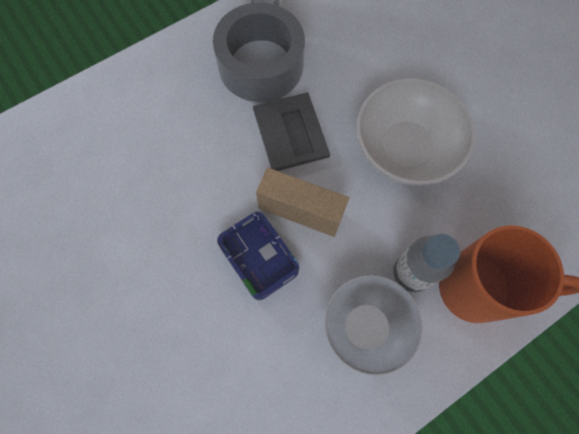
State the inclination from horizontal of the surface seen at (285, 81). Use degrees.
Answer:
approximately 90°
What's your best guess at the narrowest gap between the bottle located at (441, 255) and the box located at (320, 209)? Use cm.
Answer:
approximately 7 cm
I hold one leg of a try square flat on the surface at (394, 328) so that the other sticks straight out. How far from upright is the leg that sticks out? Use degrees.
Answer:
approximately 45°
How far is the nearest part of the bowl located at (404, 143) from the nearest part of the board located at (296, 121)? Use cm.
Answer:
approximately 4 cm
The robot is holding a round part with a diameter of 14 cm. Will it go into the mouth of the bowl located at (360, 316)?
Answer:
nope
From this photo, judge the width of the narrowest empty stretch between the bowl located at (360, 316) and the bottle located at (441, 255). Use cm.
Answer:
approximately 1 cm
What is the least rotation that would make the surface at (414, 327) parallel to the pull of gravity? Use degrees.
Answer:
approximately 25°
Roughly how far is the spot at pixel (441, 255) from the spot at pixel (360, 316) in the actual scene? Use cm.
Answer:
approximately 12 cm
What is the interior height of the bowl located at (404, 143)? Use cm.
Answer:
approximately 3 cm
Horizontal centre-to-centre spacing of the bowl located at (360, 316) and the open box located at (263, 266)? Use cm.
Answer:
approximately 14 cm
